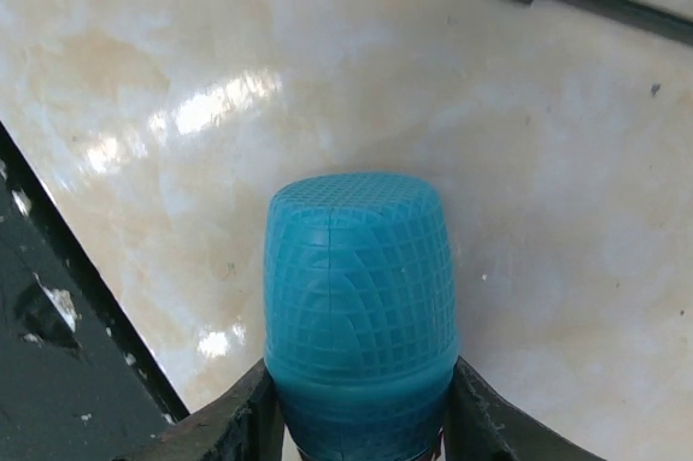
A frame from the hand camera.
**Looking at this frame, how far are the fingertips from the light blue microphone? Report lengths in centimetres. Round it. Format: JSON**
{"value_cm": 4}

